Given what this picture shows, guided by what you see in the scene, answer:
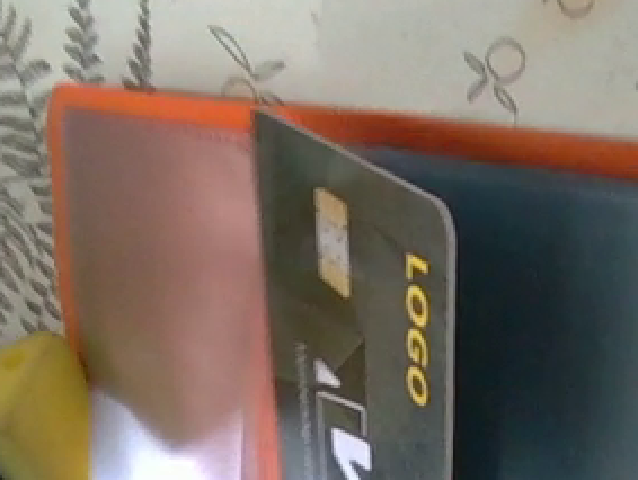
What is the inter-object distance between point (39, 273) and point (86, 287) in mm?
31

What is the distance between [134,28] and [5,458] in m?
0.081

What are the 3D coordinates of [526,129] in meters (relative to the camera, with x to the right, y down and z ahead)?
(0.028, -0.015, 0.120)

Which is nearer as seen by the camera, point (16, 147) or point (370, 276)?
point (370, 276)

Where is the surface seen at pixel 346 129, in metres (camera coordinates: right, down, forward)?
(0.005, -0.017, 0.141)

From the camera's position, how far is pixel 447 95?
0.128m

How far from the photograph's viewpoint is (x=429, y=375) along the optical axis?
3.50 inches

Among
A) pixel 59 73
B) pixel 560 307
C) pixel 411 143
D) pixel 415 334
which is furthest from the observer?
pixel 59 73

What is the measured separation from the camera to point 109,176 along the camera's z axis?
0.167 metres

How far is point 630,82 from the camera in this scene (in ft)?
0.359

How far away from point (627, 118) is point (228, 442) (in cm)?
8.0

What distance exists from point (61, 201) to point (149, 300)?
45mm

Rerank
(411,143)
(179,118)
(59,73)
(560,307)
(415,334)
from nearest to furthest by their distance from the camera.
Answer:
(415,334), (560,307), (411,143), (179,118), (59,73)

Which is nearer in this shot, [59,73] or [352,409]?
[352,409]

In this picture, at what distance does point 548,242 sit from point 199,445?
0.071 m

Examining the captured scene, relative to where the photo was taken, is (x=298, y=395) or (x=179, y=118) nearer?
(x=298, y=395)

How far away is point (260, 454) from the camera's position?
0.138 meters

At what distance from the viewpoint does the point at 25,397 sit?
15.7cm

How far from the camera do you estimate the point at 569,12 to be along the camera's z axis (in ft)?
0.376

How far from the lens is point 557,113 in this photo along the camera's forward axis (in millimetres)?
116

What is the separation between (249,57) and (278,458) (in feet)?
0.219

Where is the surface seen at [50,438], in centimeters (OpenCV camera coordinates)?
(-4.7, 3.6, 16.1)

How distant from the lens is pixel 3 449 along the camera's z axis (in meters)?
0.147
